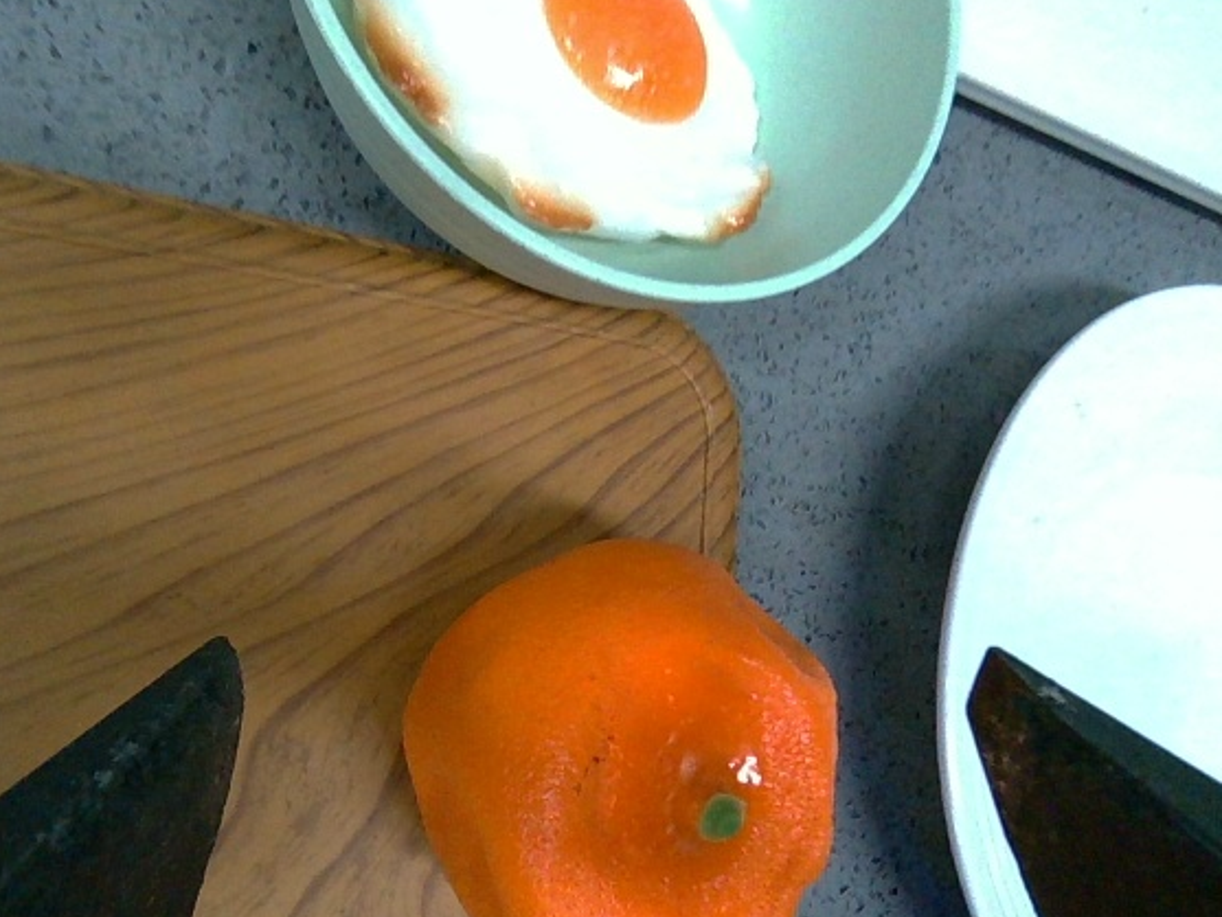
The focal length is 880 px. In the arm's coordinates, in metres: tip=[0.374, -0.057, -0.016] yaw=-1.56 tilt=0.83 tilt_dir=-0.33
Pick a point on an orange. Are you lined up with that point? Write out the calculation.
Orange: pixel (619, 731)
Spot straight below the gripper: (518, 704)
Error right in the image ≈ 0.013 m
Error up in the image ≈ -0.003 m
Image right, in the arm's axes = (cos(yaw), sin(yaw)) = (cos(-1.56), sin(-1.56)) = (0.011, -1.000)
Image up, in the arm's axes = (-sin(yaw), cos(yaw)) = (1.000, 0.011)
Move = error right × image right + error up × image up = 0.013 × (0.011, -1.000) + (-0.003) × (1.000, 0.011) = (-0.003, -0.013) m
Target = tip + move = (0.374, -0.057) + (-0.003, -0.013) = (0.371, -0.070) m
Distance to move = √((-0.003)² + (-0.013)²) = 0.013 m
Lined up (within 0.02 m)? 0.013 < 0.02, so yes
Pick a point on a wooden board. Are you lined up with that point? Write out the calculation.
Wooden board: pixel (132, 426)
Spot straight below the gripper: (518, 704)
Error right in the image ≈ -0.057 m
Error up in the image ≈ 0.047 m
Image right, in the arm's axes = (cos(yaw), sin(yaw)) = (cos(-1.56), sin(-1.56)) = (0.011, -1.000)
Image up, in the arm's axes = (-sin(yaw), cos(yaw)) = (1.000, 0.011)
Move = error right × image right + error up × image up = -0.057 × (0.011, -1.000) + 0.047 × (1.000, 0.011) = (0.046, 0.058) m
Target = tip + move = (0.374, -0.057) + (0.046, 0.058) = (0.420, 0.001) m
Distance to move = √(0.046² + 0.058²) = 0.074 m
Lined up (within 0.02 m)? 0.074 ≥ 0.02, so no
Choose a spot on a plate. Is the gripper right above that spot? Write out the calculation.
Plate: pixel (1087, 562)
Spot straight below the gripper: (518, 704)
Error right in the image ≈ 0.181 m
Error up in the image ≈ 0.043 m
Image right, in the arm's axes = (cos(yaw), sin(yaw)) = (cos(-1.56), sin(-1.56)) = (0.011, -1.000)
Image up, in the arm's axes = (-sin(yaw), cos(yaw)) = (1.000, 0.011)
Move = error right × image right + error up × image up = 0.181 × (0.011, -1.000) + 0.043 × (1.000, 0.011) = (0.045, -0.181) m
Target = tip + move = (0.374, -0.057) + (0.045, -0.181) = (0.419, -0.238) m
Distance to move = √(0.045² + (-0.181)²) = 0.187 m
Lined up (within 0.02 m)? 0.187 ≥ 0.02, so no
